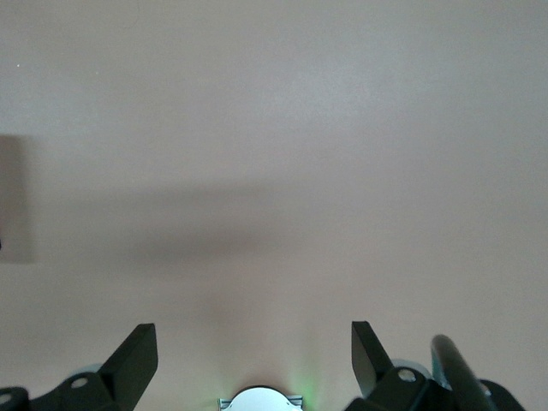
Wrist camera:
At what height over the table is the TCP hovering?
479 millimeters
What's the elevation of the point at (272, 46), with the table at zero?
0 millimeters
